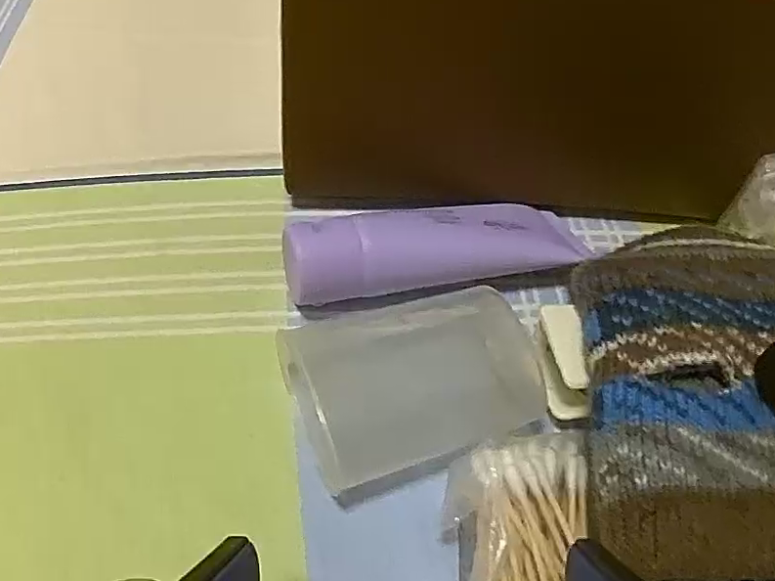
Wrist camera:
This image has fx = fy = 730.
Is the breadth of the purple tube smaller than 4.8 cm? Write 1 for yes and 0 for no.
1
Out of the purple tube and the brown box near column 480, row 38, which one is the farther away?
the purple tube
